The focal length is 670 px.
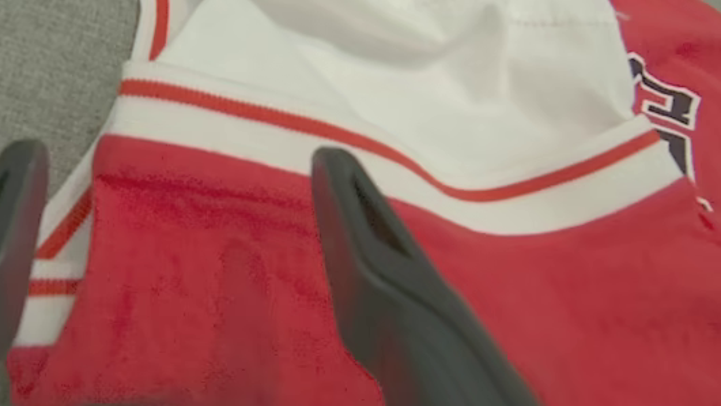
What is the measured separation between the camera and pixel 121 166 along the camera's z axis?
11.2cm

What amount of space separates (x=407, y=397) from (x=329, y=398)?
0.05 meters

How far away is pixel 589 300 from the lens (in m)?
0.17

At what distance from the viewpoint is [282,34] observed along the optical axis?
0.530 feet

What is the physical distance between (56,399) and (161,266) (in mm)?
28

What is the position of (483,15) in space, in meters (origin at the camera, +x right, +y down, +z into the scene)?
(0.033, -0.051, 0.192)

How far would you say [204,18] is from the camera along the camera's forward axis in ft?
0.46

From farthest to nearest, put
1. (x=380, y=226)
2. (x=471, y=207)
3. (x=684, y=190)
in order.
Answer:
(x=684, y=190), (x=471, y=207), (x=380, y=226)

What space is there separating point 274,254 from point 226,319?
0.02 meters

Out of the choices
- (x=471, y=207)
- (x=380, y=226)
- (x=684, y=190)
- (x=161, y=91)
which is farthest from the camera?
(x=684, y=190)

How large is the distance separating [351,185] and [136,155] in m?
0.04

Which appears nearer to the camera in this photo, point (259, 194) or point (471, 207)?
point (259, 194)

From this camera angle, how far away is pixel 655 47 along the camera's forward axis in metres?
0.27

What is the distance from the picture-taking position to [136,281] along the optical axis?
0.361 ft

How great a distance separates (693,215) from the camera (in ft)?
0.63

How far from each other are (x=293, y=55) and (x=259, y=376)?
0.07 metres

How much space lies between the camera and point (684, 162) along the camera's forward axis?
24.5 centimetres

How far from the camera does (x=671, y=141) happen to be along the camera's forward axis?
0.25 metres

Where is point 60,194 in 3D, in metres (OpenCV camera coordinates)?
(-0.055, -0.001, 0.118)

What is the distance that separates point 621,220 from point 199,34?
110 millimetres

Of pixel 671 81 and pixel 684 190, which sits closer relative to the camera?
pixel 684 190

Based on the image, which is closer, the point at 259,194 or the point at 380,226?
the point at 380,226

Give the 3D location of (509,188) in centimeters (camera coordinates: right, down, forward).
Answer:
(3.5, -0.4, 17.8)
